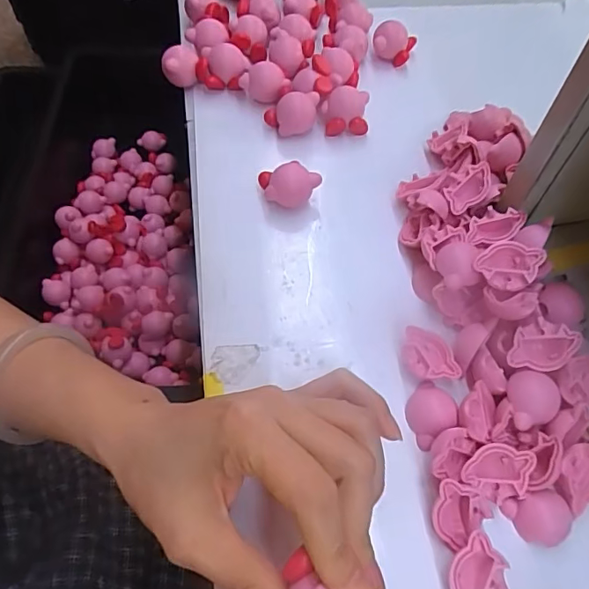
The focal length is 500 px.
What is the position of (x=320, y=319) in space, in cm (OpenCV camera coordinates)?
(1.6, 1.5, 30.4)

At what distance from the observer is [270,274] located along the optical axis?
12.54 inches

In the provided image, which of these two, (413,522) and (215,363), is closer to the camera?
(413,522)

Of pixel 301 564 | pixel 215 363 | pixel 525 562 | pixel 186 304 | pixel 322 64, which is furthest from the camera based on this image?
pixel 186 304

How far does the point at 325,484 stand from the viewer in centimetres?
17.4

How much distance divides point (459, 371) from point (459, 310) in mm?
39

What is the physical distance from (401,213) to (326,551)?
22.9 cm

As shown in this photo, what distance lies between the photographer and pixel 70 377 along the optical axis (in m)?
0.256

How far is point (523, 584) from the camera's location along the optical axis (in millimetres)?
236

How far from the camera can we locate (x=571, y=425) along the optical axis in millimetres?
250

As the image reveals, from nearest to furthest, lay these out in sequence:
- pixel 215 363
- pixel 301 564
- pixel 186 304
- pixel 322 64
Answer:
1. pixel 301 564
2. pixel 215 363
3. pixel 322 64
4. pixel 186 304

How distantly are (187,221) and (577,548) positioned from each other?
528 millimetres

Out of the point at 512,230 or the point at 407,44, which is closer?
the point at 512,230

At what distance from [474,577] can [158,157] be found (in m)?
0.613

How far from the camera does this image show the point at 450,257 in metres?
0.285

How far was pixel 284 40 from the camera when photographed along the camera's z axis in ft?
1.320

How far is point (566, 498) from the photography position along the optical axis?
24.3 cm

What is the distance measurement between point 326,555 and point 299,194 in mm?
224

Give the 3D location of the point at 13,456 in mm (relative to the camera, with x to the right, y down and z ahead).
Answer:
(-208, 120, 382)

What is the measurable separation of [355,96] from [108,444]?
0.934 ft

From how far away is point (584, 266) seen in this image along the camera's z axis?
30.5 cm

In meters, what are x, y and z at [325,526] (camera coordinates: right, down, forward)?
(0.011, 0.081, 0.174)

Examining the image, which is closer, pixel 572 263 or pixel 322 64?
pixel 572 263
